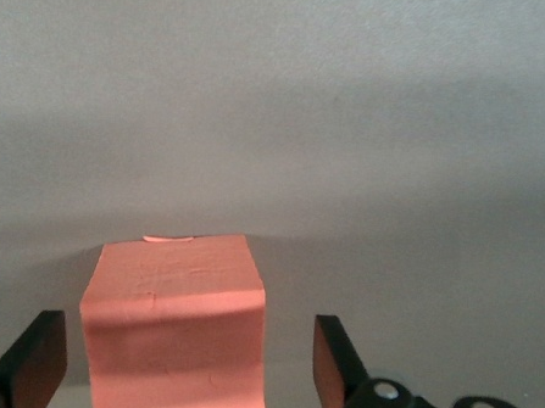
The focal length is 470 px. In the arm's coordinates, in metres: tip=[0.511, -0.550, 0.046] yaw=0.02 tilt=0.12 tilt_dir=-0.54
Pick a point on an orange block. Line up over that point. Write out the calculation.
Orange block: pixel (176, 337)
Spot straight below the gripper: (189, 345)
Gap right in the image ≈ -0.005 m
Gap up in the image ≈ 0.008 m
Image right, in the arm's axes = (cos(yaw), sin(yaw)) = (cos(0.02), sin(0.02)) = (1.000, 0.020)
Image up, in the arm's axes = (-sin(yaw), cos(yaw)) = (-0.020, 1.000)
Move = gap right × image right + gap up × image up = -0.005 × (1.000, 0.020) + 0.008 × (-0.020, 1.000) = (-0.005, 0.008) m
New position = tip + move = (0.511, -0.550) + (-0.005, 0.008) = (0.506, -0.542) m
Distance to move = √((-0.005)² + 0.008²) = 0.009 m
Lined up before moving (within 0.02 m)? 0.009 < 0.02, so yes
